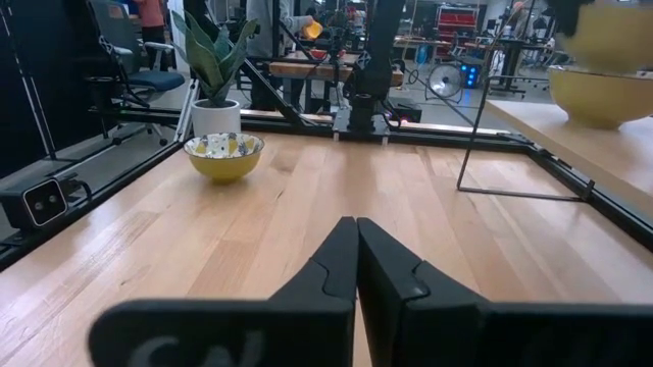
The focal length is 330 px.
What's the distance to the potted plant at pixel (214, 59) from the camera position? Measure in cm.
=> Roughly 60.5 cm.
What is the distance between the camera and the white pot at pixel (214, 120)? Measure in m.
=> Roughly 0.651 m.
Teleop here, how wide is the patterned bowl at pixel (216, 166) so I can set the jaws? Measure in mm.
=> Roughly 104 mm.
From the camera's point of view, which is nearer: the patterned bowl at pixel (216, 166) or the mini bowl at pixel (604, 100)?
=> The mini bowl.
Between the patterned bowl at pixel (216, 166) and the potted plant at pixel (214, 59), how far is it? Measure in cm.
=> Roughly 23.0 cm.
